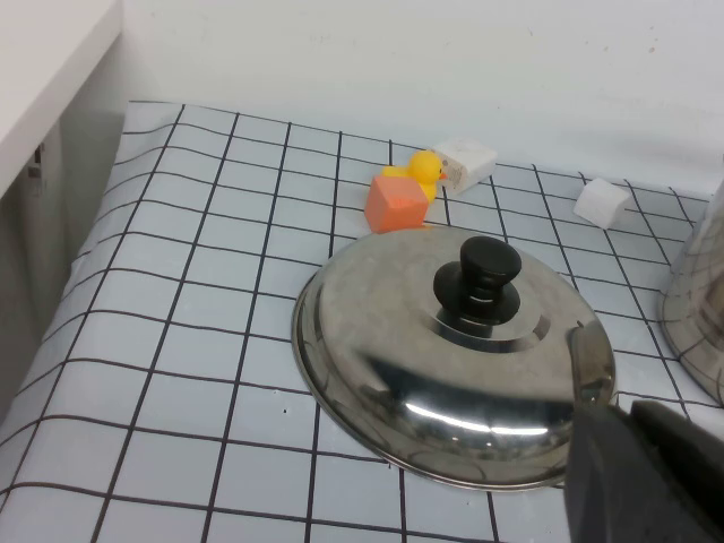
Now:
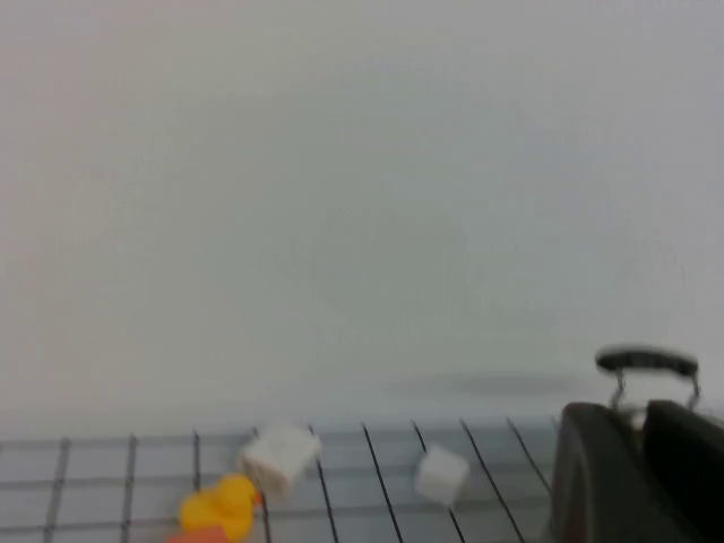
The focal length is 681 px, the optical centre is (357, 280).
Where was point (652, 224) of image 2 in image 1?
out of view
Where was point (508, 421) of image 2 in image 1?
[670, 189]
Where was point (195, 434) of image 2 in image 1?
[390, 141]
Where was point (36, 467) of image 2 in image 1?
[268, 135]
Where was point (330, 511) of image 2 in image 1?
[499, 210]
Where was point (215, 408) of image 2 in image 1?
[409, 121]
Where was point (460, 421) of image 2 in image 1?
[625, 180]
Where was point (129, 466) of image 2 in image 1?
[338, 149]
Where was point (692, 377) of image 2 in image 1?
out of view
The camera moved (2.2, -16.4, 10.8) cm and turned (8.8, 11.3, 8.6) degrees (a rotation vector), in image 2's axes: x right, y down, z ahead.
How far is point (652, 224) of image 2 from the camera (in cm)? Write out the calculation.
In image 1: out of view, so can't triangulate
Estimated depth ≈ 60.3 cm
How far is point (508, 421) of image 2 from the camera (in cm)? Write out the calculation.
In image 1: (670, 189)
Lens distortion: small
With the camera's turn undone = (670, 189) rotated by (-8.8, -11.3, -8.6) degrees = (509, 264)
Disparity in y = 264 − 421 = -157 px
Pixels from centre = 264 − 280 = -16 px
Depth = (focal length × move down − pixels from centre × move ahead) ÷ disparity = (681 × (-16.4) − (-16) × 10.8) ÷ (-157) = (-11168.4 − (-172.8)) ÷ (-157) = -10995.6 ÷ (-157) = 70.0 cm
